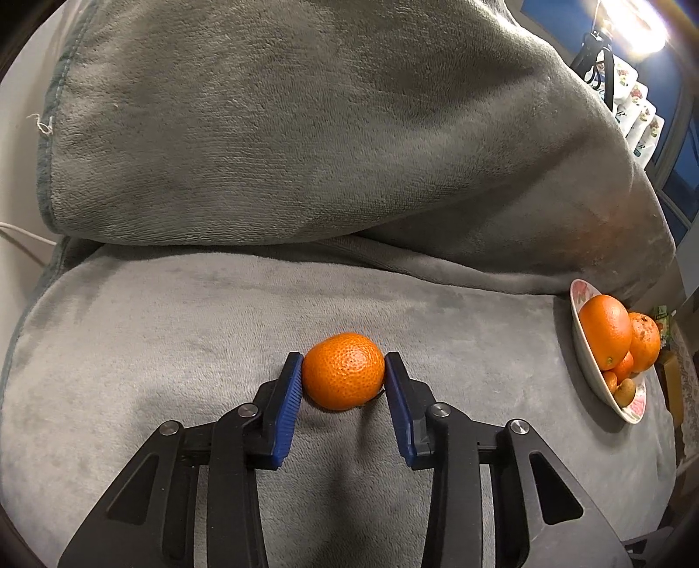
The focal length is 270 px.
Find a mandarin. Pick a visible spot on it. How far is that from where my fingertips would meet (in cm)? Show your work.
Where the fingertips would meet: at (344, 360), depth: about 13.1 cm
Mandarin: at (343, 372), depth: about 10.0 cm
Ahead = object depth - fingertip depth = 10.0 - 13.1 = -3.1 cm
Right of the fingertips: about 0.0 cm
Down from the fingertips: about -0.3 cm
Straight-line distance = sqrt(ahead^2 + right^2 + down^2) = sqrt((-3.1)^2 + 0.0^2 + (-0.3)^2) = 3.1 cm
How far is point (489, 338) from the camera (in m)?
0.167
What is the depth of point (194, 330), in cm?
11.9
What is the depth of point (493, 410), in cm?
13.1
